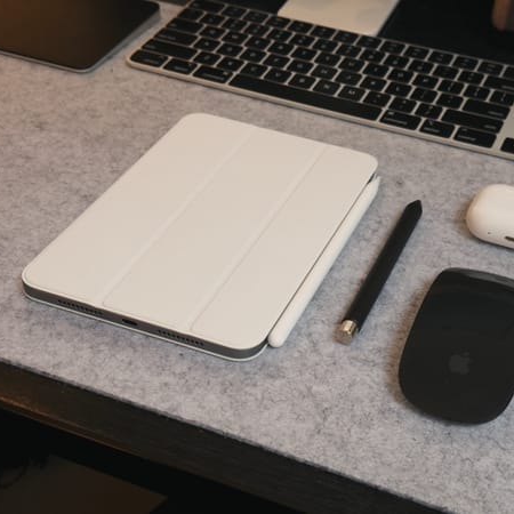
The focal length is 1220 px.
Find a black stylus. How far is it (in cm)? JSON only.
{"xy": [378, 273], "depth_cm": 65.1}
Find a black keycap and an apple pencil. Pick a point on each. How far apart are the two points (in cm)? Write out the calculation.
Black keycap: at (306, 97), depth ≈ 77.4 cm
Apple pencil: at (322, 265), depth ≈ 64.2 cm
Offset across the image ≈ 10.6 cm
Depth offset = 77.4 − 64.2 = 13.2 cm
Total distance = √(offset across the image² + depth offset²) = √(10.6² + 13.2²) = 16.9 cm
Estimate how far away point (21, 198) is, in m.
0.704
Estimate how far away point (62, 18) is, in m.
0.830
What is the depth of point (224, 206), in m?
0.673
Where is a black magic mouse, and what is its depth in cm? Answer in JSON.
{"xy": [468, 345], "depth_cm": 60.3}
